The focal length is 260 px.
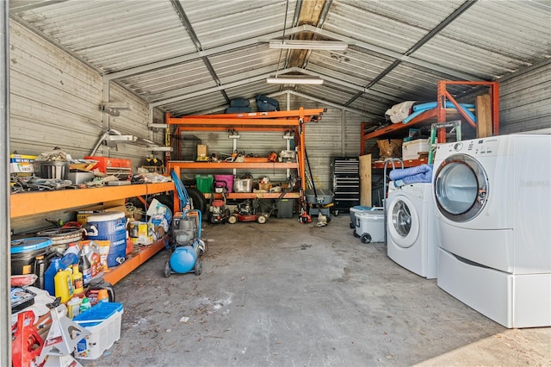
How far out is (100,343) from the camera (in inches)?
62.7

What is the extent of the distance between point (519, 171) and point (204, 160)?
585cm

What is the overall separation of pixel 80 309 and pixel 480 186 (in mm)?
3169

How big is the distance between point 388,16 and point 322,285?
3.68 m

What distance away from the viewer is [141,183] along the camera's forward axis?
314 cm

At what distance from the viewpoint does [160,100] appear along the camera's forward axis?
5922 millimetres

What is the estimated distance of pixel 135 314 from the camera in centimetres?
211

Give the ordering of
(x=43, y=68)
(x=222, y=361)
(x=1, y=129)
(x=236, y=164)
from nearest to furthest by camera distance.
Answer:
(x=1, y=129), (x=222, y=361), (x=43, y=68), (x=236, y=164)

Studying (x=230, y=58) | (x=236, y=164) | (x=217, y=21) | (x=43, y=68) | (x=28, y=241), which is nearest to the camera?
(x=28, y=241)

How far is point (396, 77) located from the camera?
535 centimetres

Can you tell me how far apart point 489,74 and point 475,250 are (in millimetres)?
3789

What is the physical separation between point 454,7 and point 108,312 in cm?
462

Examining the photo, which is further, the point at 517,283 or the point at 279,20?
the point at 279,20

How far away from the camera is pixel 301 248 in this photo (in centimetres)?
401

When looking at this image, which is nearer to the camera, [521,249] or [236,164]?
[521,249]

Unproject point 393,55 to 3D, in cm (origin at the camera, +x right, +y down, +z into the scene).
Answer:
(206, -224, 449)

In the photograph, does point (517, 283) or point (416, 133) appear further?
point (416, 133)

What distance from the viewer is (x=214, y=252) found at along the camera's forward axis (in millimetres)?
3760

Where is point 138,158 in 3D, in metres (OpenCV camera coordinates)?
(-2.90, -0.52, 5.41)

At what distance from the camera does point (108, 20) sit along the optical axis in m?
2.93

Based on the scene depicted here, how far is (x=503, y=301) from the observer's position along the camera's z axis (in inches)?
77.2

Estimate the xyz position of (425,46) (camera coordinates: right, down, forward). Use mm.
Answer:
(2376, -2172, 4047)

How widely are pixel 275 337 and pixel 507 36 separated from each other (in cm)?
452
